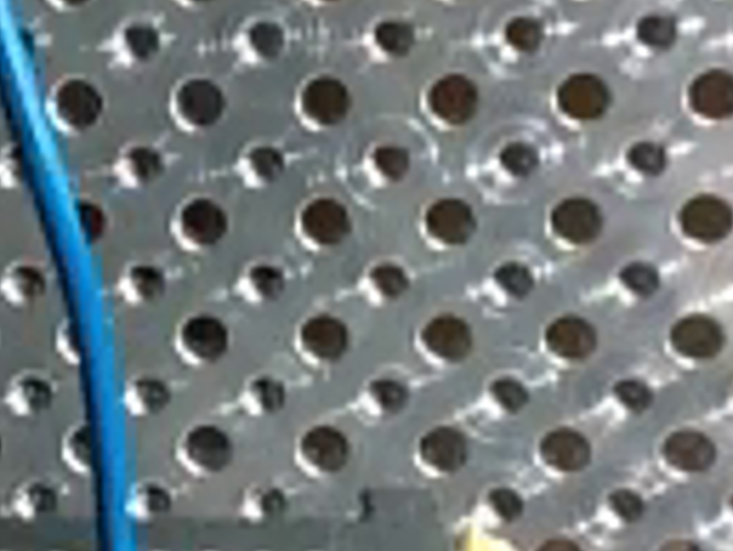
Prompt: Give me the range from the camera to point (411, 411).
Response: 290mm

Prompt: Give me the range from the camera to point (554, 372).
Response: 290mm

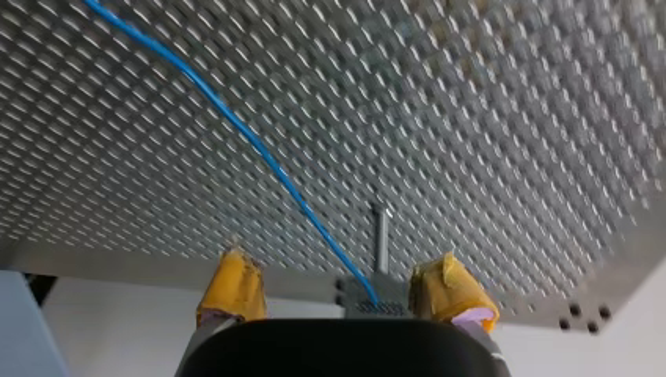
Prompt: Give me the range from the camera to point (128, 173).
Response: 405mm

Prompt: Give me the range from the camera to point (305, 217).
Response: 425mm

